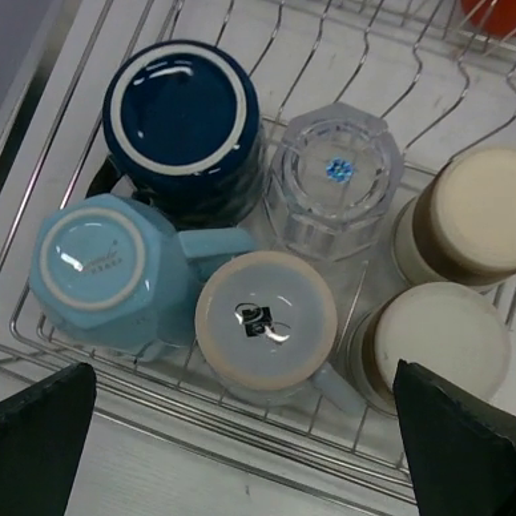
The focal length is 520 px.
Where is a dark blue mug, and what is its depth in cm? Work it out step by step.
Pixel: (181, 107)
Endpoints: (104, 133), (261, 133)
Span in the image = 261 - 104 = 157 px
True span ≈ 8.0 cm
Distance from the camera = focal length * true span / span in the image = 520 * 8.0 / 157 = 26.5 cm
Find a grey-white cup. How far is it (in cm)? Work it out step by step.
Pixel: (266, 321)
Endpoints: (209, 364), (337, 324)
Span in the image = sqrt((337 - 209)^2 + (364 - 324)^2) = 134 px
True span ≈ 6.3 cm
Distance from the camera = focal length * true span / span in the image = 520 * 6.3 / 134 = 24.4 cm
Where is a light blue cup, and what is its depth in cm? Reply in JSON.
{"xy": [116, 277], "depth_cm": 22.8}
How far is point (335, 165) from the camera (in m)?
0.259
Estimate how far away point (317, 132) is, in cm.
26.0
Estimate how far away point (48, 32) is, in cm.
40.4
